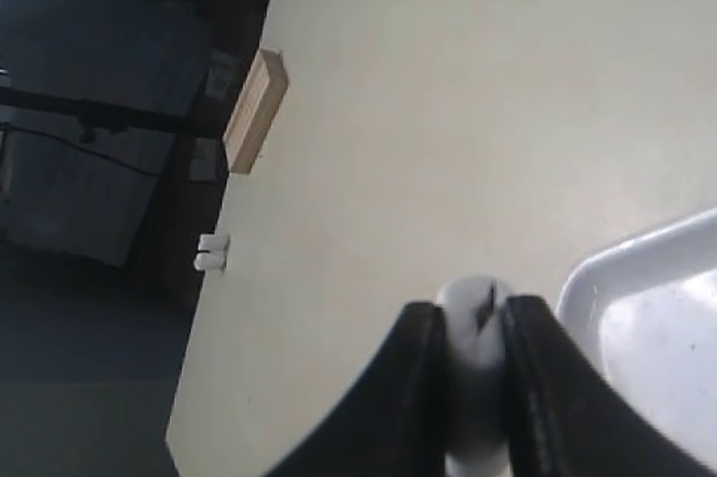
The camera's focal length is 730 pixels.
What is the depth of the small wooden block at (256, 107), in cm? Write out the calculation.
True size ≈ 12.7 cm
Edges: (231, 171), (278, 54)
Apparent size = sqrt((278 - 231)^2 + (171 - 54)^2) = 126 px
Depth = focal length * true size / apparent size = 730 * 12.7 / 126 = 73.6 cm
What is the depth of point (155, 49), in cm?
180.2
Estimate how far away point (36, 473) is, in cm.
144.5
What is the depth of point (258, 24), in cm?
179.0
